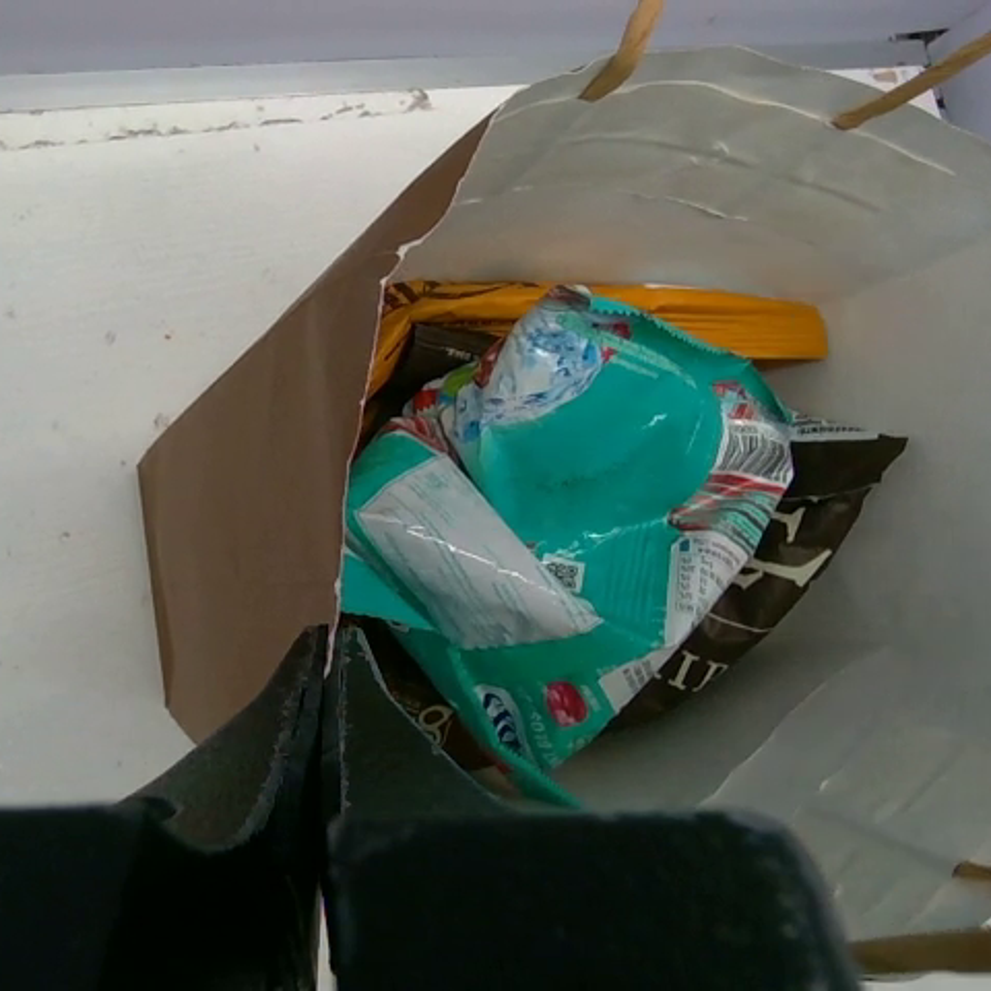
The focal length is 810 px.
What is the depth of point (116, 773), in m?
0.349
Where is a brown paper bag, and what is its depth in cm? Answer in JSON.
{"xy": [711, 170], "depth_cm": 20.1}
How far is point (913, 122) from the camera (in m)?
0.188
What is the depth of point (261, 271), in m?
0.406
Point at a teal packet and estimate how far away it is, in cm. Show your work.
Position in the image: (556, 510)
Endpoints: (431, 677), (680, 330)
Size in the image = sqrt((680 - 431)^2 + (677 - 330)^2) = 427 px
Physical size ≈ 11.8 cm
Depth = focal length * physical size / size in the image = 810 * 11.8 / 427 = 22.4 cm
